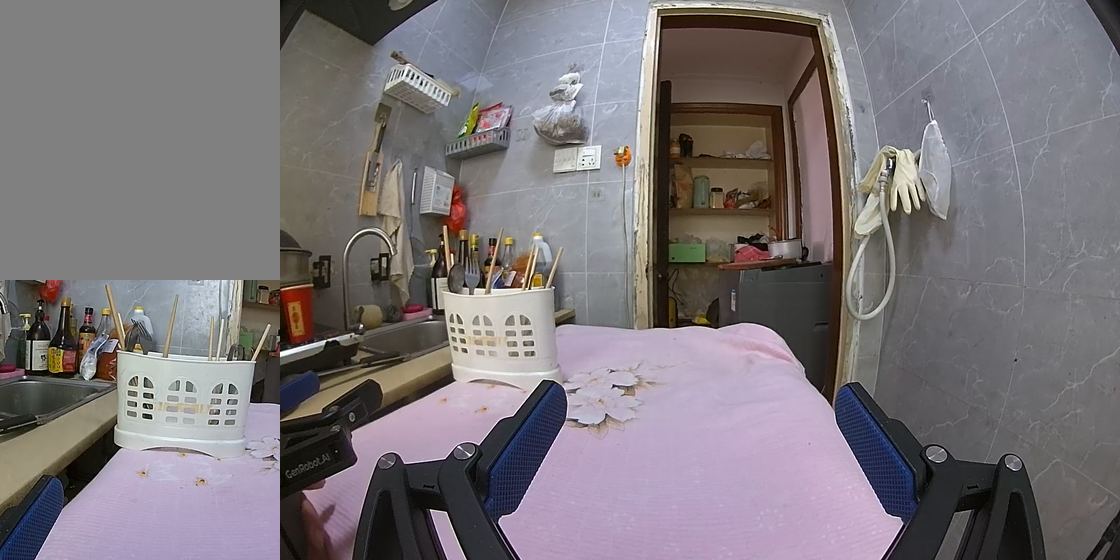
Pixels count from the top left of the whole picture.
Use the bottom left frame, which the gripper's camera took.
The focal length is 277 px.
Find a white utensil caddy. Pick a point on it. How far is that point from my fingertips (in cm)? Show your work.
Where the fingertips would meet: pixel (176, 470), depth ~ 13.1 cm
White utensil caddy: pixel (184, 406), depth ~ 34.0 cm
Ahead = object depth - fingertip depth = 34.0 - 13.1 = 20.9 cm
Right of the fingertips ~ 1.0 cm
Down from the fingertips ~ -2.6 cm
Distance = sqrt(ahead**2 + right**2 + down**2) = sqrt(20.9**2 + 1.0**2 + (-2.6)**2) = 21.1 cm
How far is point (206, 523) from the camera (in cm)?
20.7
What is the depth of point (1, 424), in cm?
30.6
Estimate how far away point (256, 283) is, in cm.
206.8
